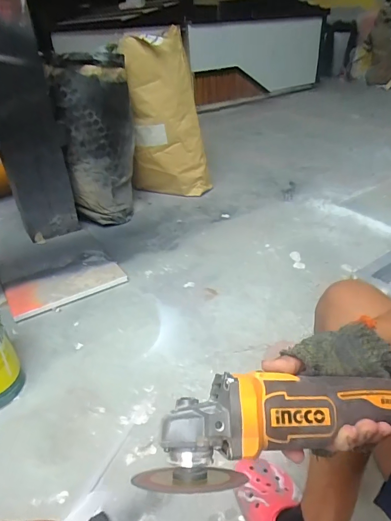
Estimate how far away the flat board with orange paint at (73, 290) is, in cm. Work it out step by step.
Edge pixels: (8, 306), (122, 269)
True size ≈ 41.8 cm
Size in pixels = √((122 - 8)² + (306 - 269)²) = 120 px
Focal length ≈ 360 px
Distance from the camera = focal length × true size / size in pixels = 360 × 41.8 / 120 = 125.4 cm
